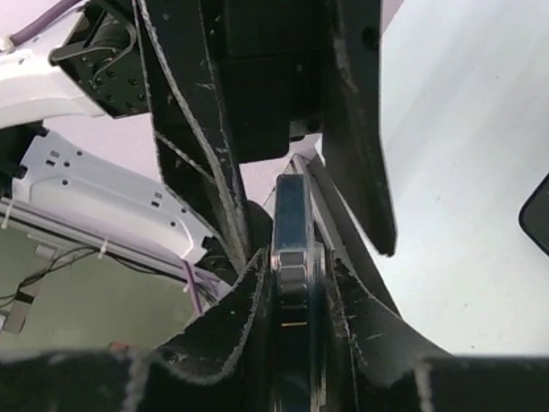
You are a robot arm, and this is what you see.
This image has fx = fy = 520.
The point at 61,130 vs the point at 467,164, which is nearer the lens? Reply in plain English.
The closer one is the point at 467,164.
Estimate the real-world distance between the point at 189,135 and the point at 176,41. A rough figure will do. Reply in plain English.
~4 cm
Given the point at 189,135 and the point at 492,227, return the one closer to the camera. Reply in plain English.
I'd say the point at 189,135.
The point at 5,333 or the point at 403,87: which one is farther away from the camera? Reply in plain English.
It's the point at 5,333.
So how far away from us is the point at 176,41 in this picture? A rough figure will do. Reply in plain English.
Maybe 18 cm.
